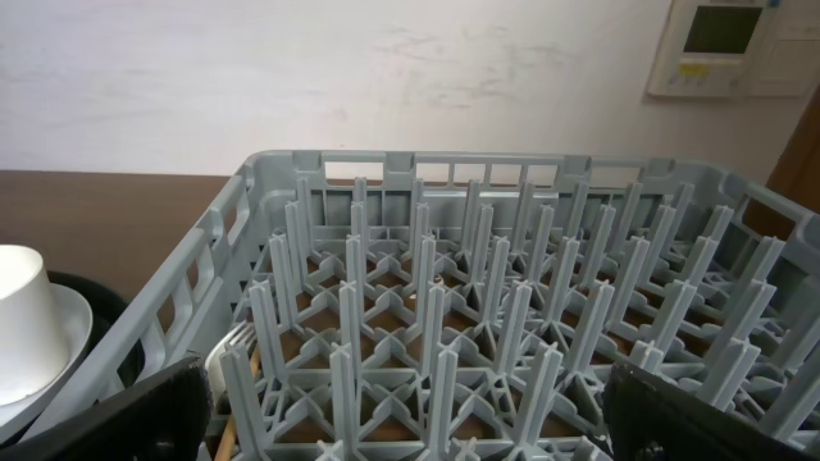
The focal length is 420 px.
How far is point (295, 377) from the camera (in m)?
0.284
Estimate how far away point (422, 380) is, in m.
0.288
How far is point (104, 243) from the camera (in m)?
0.455
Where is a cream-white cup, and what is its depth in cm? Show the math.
Position in the image: (32, 337)
Opposite edges: (34, 251), (34, 392)
Size in the image = 392 - 251 = 141 px
Actual size ≈ 8.9 cm
Distance = focal length × actual size / size in the image = 420 × 8.9 / 141 = 26.5 cm
